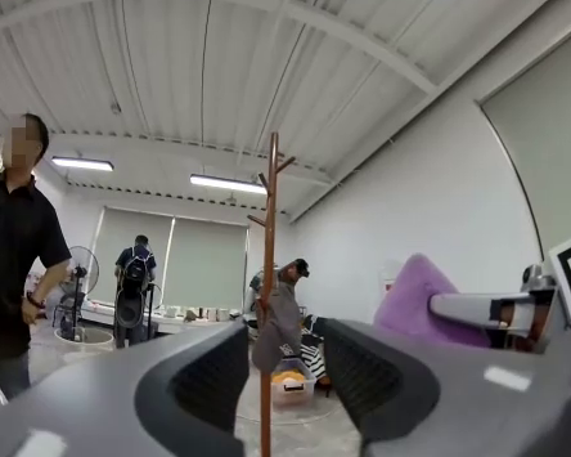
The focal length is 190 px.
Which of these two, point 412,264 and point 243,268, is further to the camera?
point 243,268

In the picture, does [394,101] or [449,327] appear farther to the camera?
[394,101]

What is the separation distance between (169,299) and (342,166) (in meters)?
4.150

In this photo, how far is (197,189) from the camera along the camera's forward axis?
3.641m

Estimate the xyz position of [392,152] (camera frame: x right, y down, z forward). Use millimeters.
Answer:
(1259, -897, 2020)

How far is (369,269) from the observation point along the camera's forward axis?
7.212 feet

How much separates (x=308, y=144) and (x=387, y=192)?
1.182 meters

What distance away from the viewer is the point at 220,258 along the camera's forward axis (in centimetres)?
416.6

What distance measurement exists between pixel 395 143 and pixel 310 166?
1278 mm

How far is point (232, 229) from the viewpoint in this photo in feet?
14.375

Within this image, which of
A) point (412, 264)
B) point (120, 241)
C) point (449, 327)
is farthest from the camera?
point (120, 241)

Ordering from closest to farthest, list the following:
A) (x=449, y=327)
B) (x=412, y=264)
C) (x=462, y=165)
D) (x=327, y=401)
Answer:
(x=449, y=327) < (x=412, y=264) < (x=462, y=165) < (x=327, y=401)

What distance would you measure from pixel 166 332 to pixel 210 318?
0.937m

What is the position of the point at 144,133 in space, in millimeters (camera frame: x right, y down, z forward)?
(-1858, -1255, 2088)

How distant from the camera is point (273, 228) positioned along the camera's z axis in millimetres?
650

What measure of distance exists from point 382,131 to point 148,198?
4484 millimetres

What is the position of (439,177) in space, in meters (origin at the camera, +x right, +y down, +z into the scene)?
(1.388, -0.469, 1.449)

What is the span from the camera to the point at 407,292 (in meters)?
0.193

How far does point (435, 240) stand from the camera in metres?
1.438

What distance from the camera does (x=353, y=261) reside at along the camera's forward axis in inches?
98.80

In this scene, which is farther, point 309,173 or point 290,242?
point 290,242

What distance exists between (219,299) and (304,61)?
4.289 m

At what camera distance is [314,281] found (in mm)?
3456
